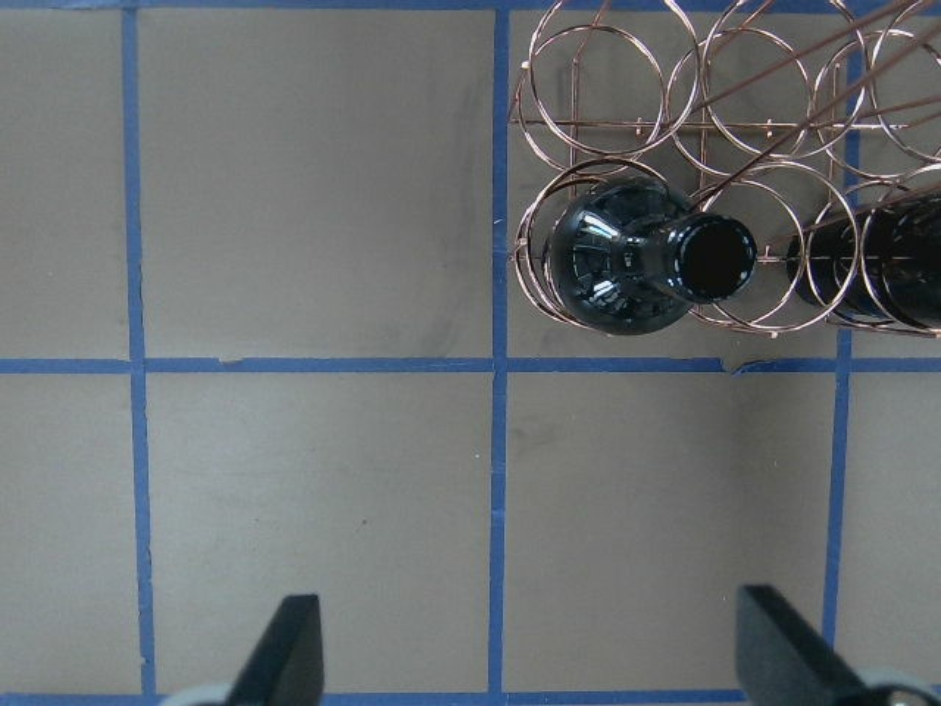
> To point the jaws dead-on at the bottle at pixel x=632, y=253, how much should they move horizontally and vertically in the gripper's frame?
Right 5.0 cm, up 8.8 cm
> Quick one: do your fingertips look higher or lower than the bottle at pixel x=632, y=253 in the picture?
Lower
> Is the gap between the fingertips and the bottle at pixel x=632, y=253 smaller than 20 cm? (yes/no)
Yes
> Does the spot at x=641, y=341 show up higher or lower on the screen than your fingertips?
Higher
